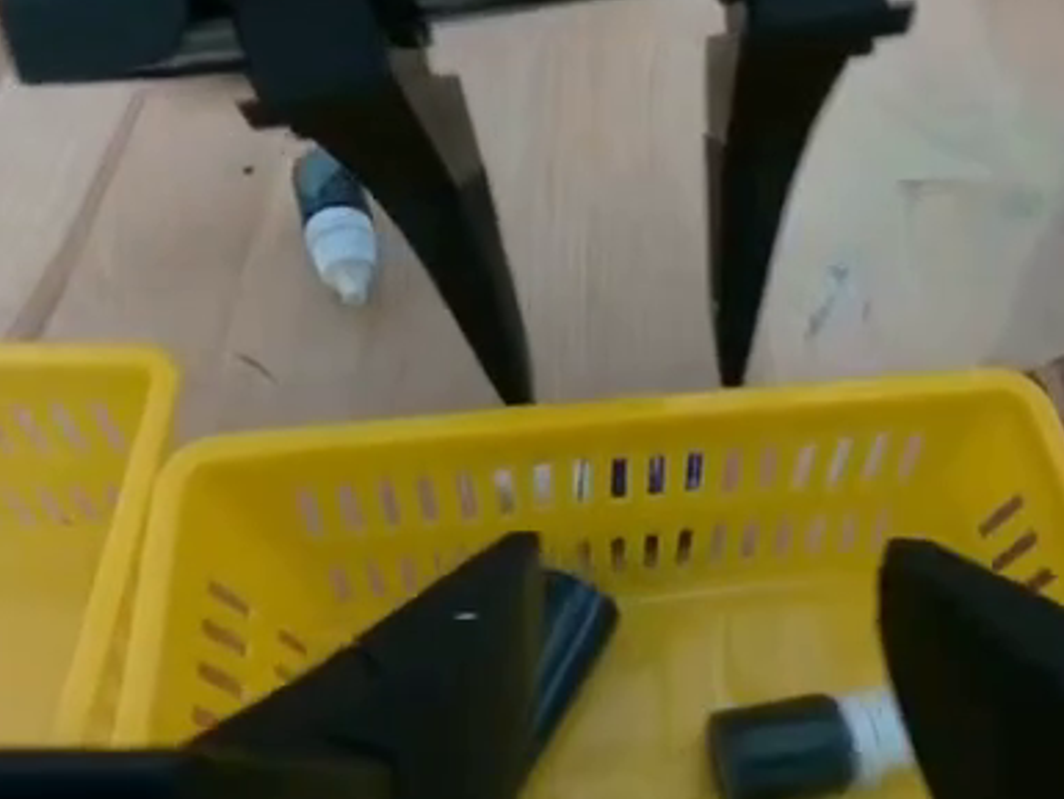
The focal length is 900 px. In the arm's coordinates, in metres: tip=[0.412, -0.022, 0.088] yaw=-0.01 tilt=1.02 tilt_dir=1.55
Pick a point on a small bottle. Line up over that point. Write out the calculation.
Small bottle: pixel (811, 745)
Spot straight below the gripper: (667, 766)
Offset right in the image: about 0.026 m
Offset up in the image: about 0.000 m
Image right, in the arm's axes = (cos(yaw), sin(yaw)) = (cos(-0.01), sin(-0.01)) = (1.000, -0.010)
Image up, in the arm's axes = (-sin(yaw), cos(yaw)) = (0.010, 1.000)
Move = offset right * image right + offset up * image up = 0.026 * (1.000, -0.010) + 0.000 * (0.010, 1.000) = (0.026, 0.000) m
New position = tip + move = (0.412, -0.022) + (0.026, 0.000) = (0.438, -0.022) m
Length of the move = sqrt(0.026^2 + 0.000^2) = 0.026 m
Already lined up (within 0.02 m)? 0.026 >= 0.02, so no
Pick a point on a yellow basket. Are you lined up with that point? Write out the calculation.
Yellow basket: pixel (722, 501)
Spot straight below the gripper: (667, 766)
Offset right in the image: about 0.011 m
Offset up in the image: about 0.040 m
Image right, in the arm's axes = (cos(yaw), sin(yaw)) = (cos(-0.01), sin(-0.01)) = (1.000, -0.010)
Image up, in the arm's axes = (-sin(yaw), cos(yaw)) = (0.010, 1.000)
Move = offset right * image right + offset up * image up = 0.011 * (1.000, -0.010) + 0.040 * (0.010, 1.000) = (0.011, 0.040) m
New position = tip + move = (0.412, -0.022) + (0.011, 0.040) = (0.423, 0.018) m
Length of the move = sqrt(0.011^2 + 0.040^2) = 0.041 m
Lined up (within 0.02 m)? 0.041 >= 0.02, so no
